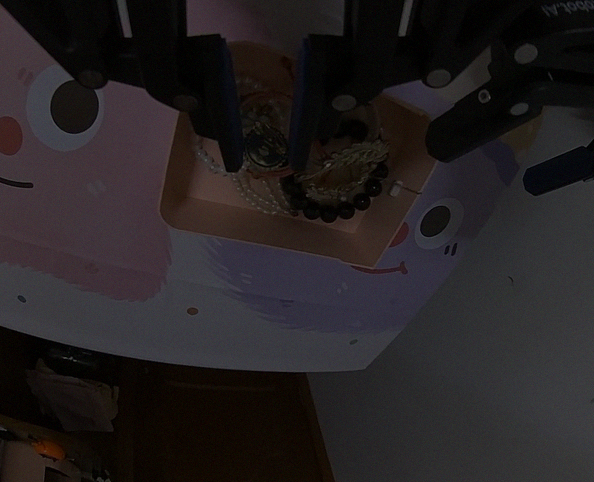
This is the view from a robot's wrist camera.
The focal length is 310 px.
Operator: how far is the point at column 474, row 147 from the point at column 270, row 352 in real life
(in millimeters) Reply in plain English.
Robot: A straight line from the point at column 270, row 352 to the point at column 474, row 147 would be 359 mm long.
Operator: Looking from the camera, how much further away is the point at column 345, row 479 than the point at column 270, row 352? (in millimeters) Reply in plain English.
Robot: Seen from the camera, the point at column 345, row 479 lies further off than the point at column 270, row 352 by about 642 mm.
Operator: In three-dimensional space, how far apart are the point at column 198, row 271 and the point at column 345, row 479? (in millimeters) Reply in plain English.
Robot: The estimated distance from the point at column 345, row 479 to the point at column 198, row 271 is 1281 mm.
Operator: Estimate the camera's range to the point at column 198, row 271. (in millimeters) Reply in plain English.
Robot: The point at column 198, row 271 lies at roughly 282 mm from the camera.
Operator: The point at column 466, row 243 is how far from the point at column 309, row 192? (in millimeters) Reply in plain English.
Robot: The direct distance between the point at column 309, row 192 and the point at column 466, row 243 works out to 239 mm.
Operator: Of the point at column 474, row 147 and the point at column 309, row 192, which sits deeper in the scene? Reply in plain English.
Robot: Given the point at column 474, row 147 and the point at column 309, row 192, the farther one from the lens is the point at column 309, row 192.
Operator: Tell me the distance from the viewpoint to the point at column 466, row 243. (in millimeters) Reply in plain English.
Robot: Along the camera's viewing axis, the point at column 466, row 243 is 350 mm out.
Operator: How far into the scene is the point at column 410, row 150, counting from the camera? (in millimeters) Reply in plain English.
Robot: As far as I can tell, the point at column 410, row 150 is 230 mm from the camera.
